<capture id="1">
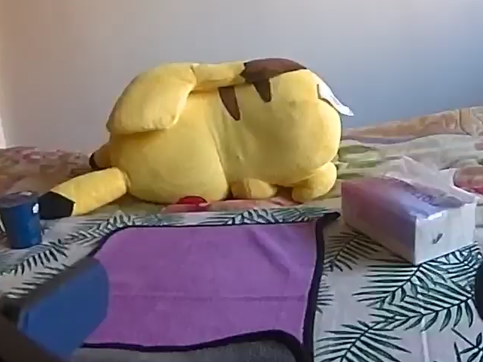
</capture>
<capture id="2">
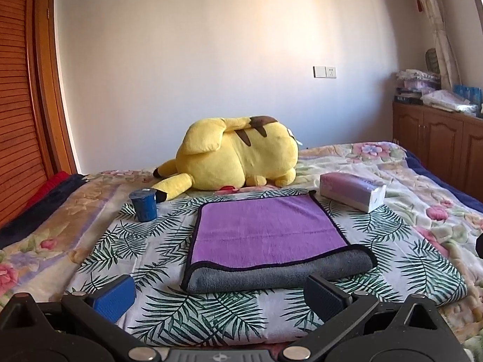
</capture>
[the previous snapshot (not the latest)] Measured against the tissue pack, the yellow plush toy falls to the left in the image.
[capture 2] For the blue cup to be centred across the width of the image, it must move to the right.
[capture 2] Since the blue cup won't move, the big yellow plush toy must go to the left in the image to meet it.
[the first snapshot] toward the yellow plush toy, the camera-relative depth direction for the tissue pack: farther
